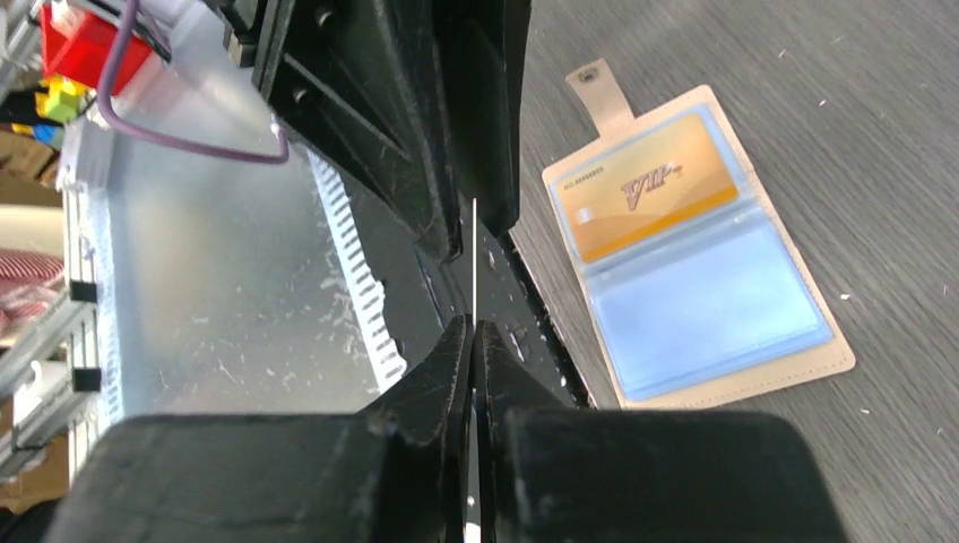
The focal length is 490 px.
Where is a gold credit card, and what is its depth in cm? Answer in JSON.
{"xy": [661, 180], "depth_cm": 26.0}
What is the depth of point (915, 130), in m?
0.214
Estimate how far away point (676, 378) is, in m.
0.239
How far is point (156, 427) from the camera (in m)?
0.033
